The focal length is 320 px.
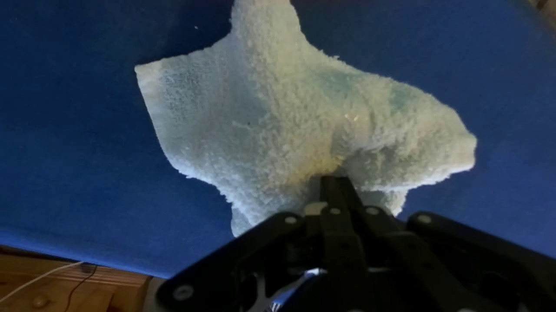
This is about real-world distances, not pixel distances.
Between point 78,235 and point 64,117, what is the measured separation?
9.5 centimetres

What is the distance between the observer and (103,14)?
0.19 metres

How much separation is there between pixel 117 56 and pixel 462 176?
31.0cm

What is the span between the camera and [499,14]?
9.73 inches

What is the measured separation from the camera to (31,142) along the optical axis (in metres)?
0.21

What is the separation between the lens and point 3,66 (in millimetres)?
192

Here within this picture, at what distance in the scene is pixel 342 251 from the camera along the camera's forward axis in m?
0.10

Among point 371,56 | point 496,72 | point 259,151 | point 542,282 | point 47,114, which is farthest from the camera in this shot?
point 496,72

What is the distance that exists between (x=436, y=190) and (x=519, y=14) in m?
0.16

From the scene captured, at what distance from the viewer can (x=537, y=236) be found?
0.37 meters

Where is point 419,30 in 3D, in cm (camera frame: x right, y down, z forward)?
(10.5, -9.7, 24.0)

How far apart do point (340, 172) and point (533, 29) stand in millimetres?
227

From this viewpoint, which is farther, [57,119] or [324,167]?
[57,119]

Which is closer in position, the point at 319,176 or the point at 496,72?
the point at 319,176

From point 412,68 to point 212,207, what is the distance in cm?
19.6

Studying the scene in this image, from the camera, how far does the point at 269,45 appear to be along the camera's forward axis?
163mm

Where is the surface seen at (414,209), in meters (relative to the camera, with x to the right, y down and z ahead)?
(0.131, 0.051, 0.313)

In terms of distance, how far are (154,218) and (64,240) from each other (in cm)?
6.8

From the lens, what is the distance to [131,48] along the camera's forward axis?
8.02 inches

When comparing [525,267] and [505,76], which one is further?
[505,76]

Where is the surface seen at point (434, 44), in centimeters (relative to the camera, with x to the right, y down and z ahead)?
(11.9, -8.8, 24.7)

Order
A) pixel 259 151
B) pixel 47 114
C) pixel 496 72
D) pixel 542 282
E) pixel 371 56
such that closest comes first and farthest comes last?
1. pixel 542 282
2. pixel 259 151
3. pixel 47 114
4. pixel 371 56
5. pixel 496 72

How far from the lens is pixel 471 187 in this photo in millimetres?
316
